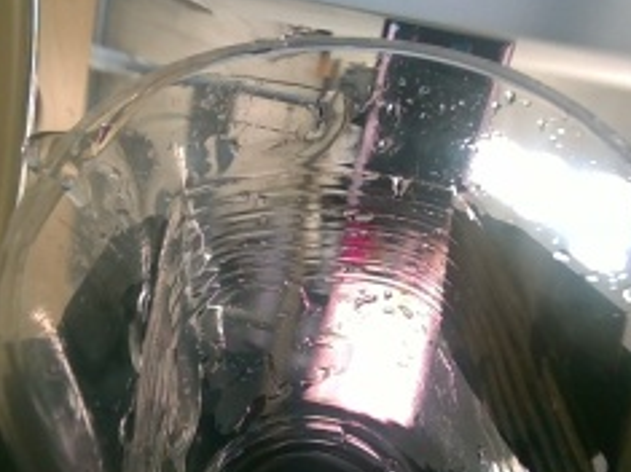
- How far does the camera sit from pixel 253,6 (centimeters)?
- 171.3 cm
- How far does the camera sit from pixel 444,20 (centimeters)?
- 151.8 cm
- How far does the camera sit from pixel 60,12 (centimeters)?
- 35.7 cm
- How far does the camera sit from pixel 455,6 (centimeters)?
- 150.2 cm
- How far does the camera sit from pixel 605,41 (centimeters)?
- 147.9 cm
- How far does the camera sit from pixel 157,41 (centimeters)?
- 189.5 cm
